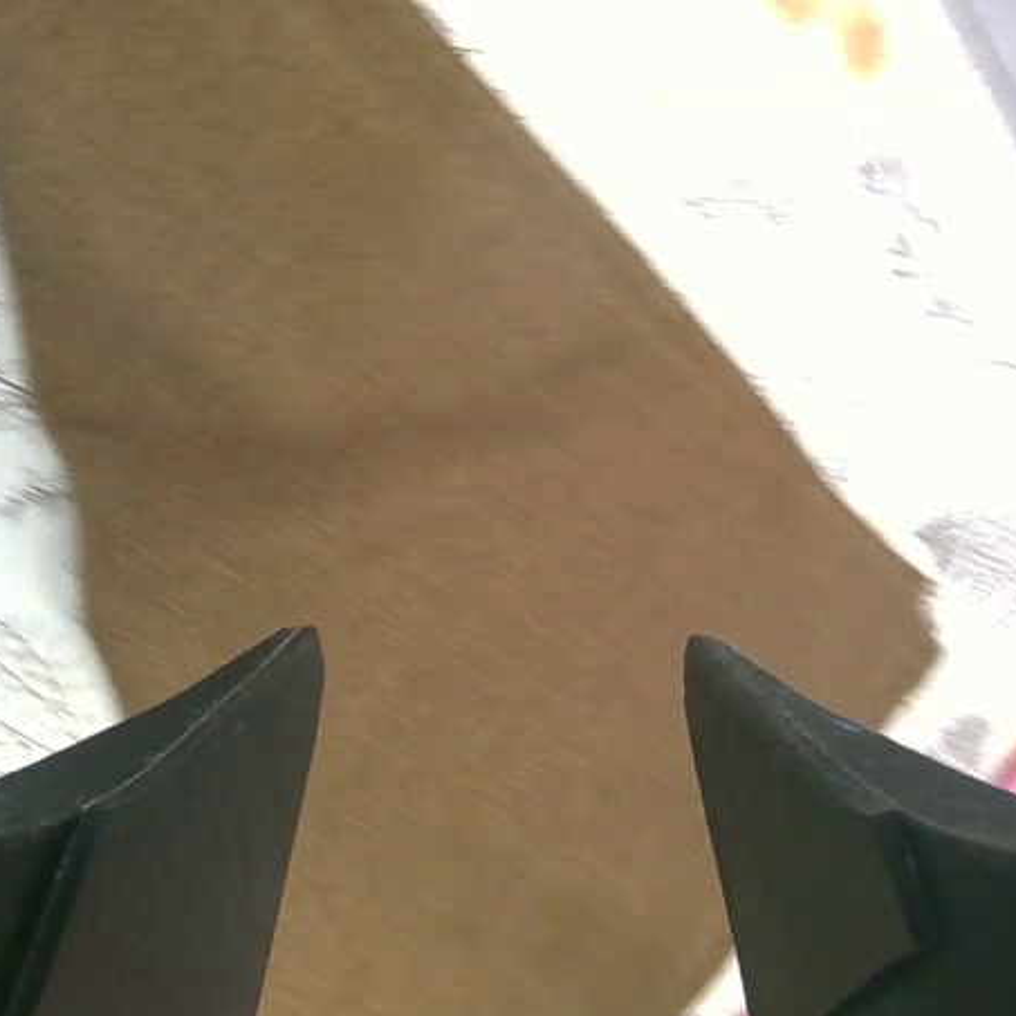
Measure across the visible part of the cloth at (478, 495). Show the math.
Actual span ≈ 24.3 cm
Opposite edges: (87, 587), (780, 426)
Apparent span = √((780 − 87)² + (587 − 426)²) = 711 px
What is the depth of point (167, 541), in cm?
24.3
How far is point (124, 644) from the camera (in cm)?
24.6
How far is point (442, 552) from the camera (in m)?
0.281
